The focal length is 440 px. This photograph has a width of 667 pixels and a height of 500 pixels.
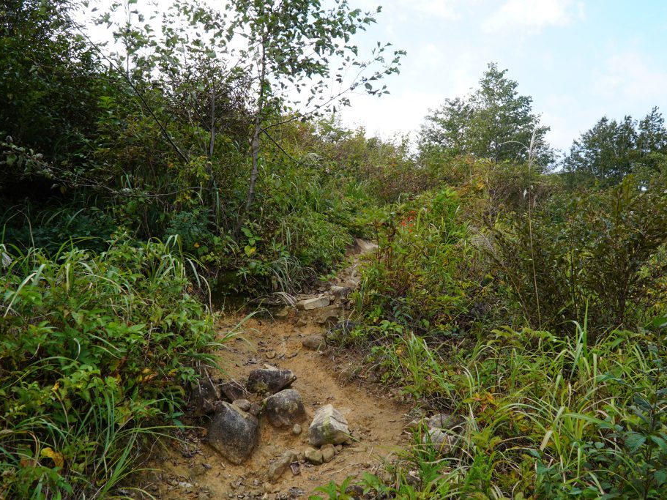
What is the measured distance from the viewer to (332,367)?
3.84 meters

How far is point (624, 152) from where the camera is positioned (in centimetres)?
2499

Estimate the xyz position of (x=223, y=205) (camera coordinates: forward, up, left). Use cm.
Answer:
(491, 49, 120)

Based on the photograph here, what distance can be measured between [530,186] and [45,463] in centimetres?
351

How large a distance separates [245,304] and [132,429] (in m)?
2.14

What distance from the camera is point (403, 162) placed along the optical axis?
29.5 ft

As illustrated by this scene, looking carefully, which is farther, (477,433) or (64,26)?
(64,26)

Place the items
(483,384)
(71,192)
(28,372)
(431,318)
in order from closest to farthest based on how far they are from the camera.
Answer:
(28,372)
(483,384)
(431,318)
(71,192)

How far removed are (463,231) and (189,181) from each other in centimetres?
331

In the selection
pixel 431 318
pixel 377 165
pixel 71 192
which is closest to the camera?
pixel 431 318

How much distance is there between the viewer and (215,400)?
3.14 meters

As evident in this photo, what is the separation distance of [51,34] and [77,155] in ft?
5.33

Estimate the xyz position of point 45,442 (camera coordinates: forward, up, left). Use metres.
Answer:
(2.20, -0.94, 1.41)

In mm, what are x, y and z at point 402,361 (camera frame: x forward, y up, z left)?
(3535, -888, -550)

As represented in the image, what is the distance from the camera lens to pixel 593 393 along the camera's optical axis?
260cm

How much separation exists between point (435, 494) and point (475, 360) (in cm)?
139

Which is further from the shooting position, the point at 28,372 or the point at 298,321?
the point at 298,321

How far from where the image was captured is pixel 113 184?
188 inches

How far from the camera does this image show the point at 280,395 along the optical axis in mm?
3238

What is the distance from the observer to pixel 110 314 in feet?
9.35

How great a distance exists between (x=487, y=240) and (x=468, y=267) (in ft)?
2.12

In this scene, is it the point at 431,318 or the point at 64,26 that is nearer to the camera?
the point at 431,318

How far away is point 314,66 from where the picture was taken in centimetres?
468
